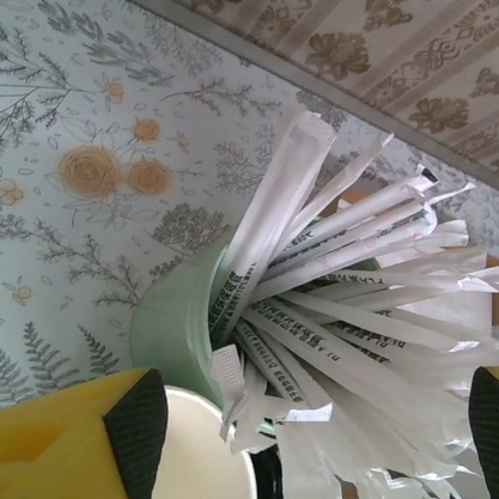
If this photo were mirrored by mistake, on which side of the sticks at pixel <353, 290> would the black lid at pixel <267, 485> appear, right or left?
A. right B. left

A

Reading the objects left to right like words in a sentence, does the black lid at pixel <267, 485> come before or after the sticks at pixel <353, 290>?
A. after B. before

B

